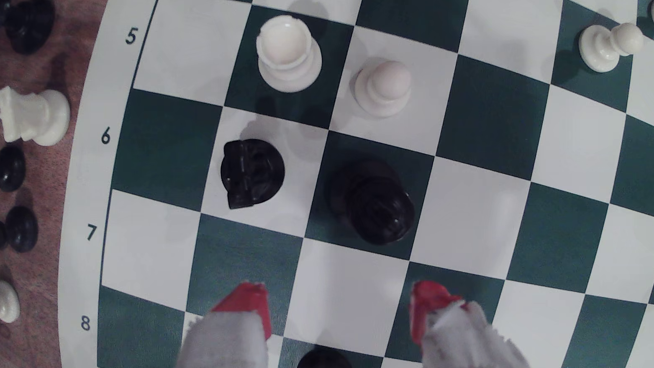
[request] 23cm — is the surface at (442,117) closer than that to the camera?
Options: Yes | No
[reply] Yes
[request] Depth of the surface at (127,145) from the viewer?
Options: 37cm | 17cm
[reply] 17cm
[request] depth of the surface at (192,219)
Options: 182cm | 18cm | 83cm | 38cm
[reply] 18cm
